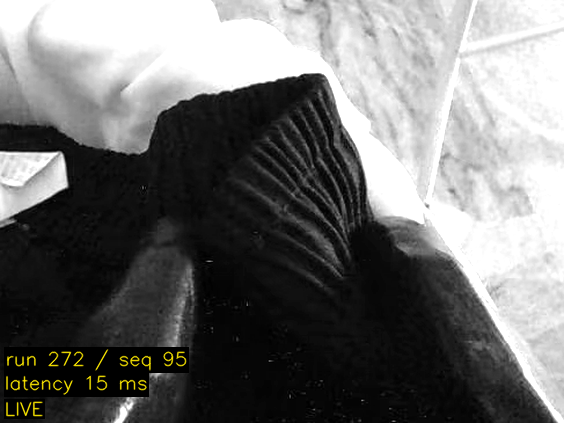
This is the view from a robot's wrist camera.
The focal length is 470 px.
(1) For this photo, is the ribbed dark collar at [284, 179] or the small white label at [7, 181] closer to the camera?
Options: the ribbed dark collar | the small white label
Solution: the ribbed dark collar
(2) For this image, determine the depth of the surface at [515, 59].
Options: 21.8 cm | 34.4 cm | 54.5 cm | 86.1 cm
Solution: 86.1 cm
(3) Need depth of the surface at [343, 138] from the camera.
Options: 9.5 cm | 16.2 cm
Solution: 9.5 cm
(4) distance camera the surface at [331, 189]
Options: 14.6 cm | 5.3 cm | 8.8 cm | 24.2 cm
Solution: 8.8 cm
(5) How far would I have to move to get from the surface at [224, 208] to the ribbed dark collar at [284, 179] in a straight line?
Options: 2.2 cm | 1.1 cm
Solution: 1.1 cm
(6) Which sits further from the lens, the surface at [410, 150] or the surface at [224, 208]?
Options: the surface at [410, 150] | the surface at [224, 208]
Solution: the surface at [410, 150]
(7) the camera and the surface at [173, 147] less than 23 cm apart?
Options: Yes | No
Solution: Yes
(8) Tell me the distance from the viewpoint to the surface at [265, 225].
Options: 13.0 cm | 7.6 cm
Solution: 7.6 cm
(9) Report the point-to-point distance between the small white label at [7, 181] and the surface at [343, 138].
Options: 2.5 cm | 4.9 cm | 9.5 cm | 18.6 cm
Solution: 9.5 cm
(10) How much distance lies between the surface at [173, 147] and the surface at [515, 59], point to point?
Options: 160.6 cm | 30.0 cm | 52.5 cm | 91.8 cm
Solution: 91.8 cm
